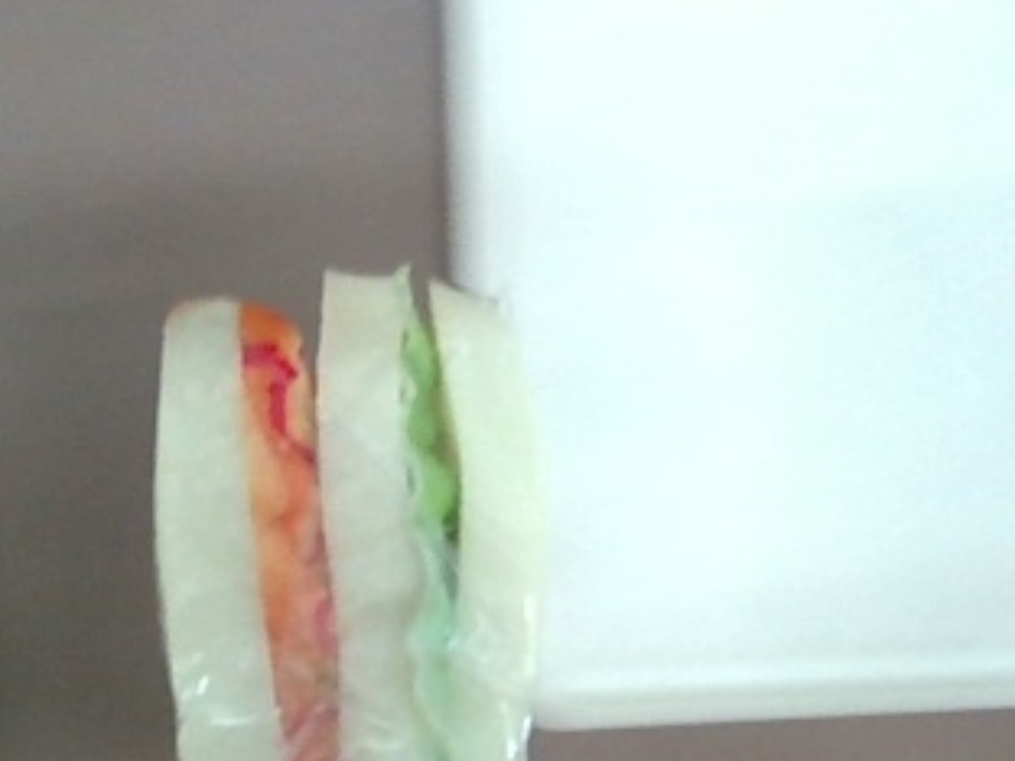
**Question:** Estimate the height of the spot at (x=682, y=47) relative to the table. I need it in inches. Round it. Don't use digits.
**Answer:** zero inches

